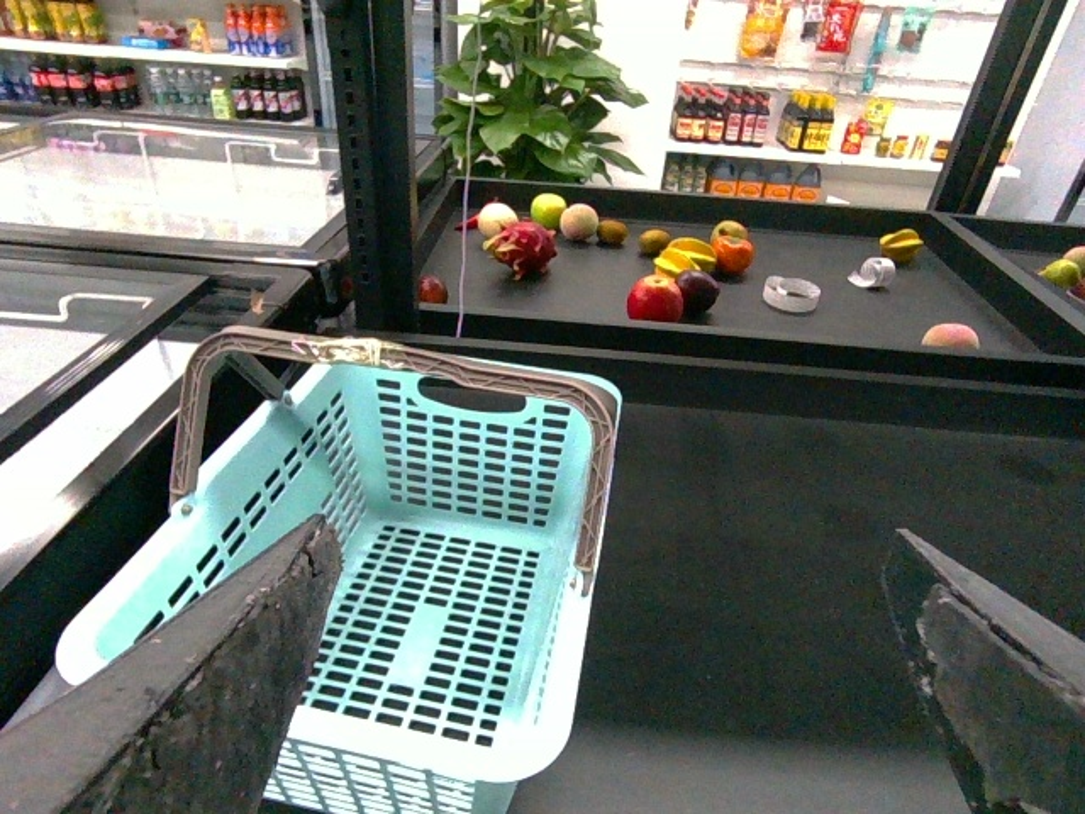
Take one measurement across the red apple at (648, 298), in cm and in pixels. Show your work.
Physical size ≈ 9.3 cm
Edge pixels: (628, 298), (682, 298)
Apparent size = 682 - 628 = 54 px
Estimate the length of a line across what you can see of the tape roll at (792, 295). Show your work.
Physical size ≈ 10.4 cm
Edge pixels: (763, 293), (819, 297)
Apparent size = √((819 - 763)² + (297 - 293)²) = 56 px
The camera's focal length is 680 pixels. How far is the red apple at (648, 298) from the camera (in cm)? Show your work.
Distance from the camera = focal length · physical size / apparent size = 680 · 9.3 / 54 = 117.1 cm
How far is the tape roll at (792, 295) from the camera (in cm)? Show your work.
Distance from the camera = focal length · physical size / apparent size = 680 · 10.4 / 56 = 126.3 cm
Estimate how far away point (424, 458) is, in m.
0.710
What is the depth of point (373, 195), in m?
0.865
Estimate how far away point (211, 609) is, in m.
0.077
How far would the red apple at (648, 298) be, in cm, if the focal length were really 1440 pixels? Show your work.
Distance from the camera = focal length · physical size / apparent size = 1440 · 9.3 / 54 = 248.0 cm
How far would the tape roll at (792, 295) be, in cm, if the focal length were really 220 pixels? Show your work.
Distance from the camera = focal length · physical size / apparent size = 220 · 10.4 / 56 = 40.9 cm
